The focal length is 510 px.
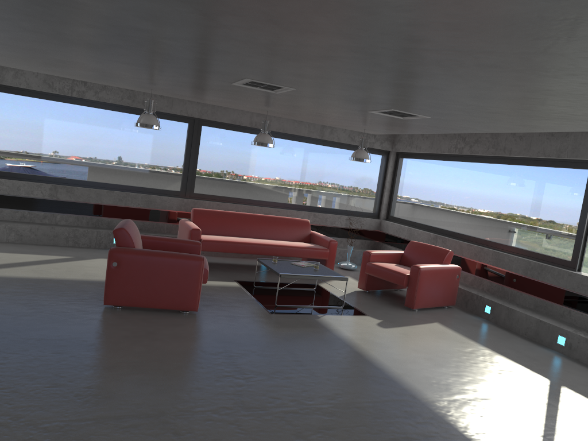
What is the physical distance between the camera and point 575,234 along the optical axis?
22.8 feet

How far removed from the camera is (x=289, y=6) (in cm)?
269

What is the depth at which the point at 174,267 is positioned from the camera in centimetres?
564

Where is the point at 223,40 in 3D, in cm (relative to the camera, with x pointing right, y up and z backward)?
(-51, 131, -370)

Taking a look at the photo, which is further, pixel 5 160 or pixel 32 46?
pixel 5 160

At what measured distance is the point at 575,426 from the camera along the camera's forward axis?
14.0 ft

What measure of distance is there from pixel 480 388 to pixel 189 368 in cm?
271

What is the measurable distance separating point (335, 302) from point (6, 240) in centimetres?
530

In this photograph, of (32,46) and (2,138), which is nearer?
(32,46)

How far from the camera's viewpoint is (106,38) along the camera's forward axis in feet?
13.8

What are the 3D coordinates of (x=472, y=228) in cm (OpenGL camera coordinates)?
(307, -14, -877)

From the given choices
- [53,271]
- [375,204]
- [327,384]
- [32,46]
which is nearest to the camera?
[327,384]

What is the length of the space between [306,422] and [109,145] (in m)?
6.78

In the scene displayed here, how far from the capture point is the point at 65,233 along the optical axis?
8.42m

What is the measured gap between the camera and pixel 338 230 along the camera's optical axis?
1071cm

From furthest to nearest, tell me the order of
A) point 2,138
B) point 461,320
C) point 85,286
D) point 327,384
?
point 2,138, point 461,320, point 85,286, point 327,384

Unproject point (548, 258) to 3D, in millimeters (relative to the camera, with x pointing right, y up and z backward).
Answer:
(3620, -544, -7254)

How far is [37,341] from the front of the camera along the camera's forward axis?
4437 mm

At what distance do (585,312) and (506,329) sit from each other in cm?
102

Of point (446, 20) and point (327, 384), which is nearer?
point (446, 20)

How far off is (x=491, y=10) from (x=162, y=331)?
4.12 m

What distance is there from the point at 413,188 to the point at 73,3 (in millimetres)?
8158

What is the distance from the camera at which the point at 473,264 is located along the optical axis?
27.6 ft
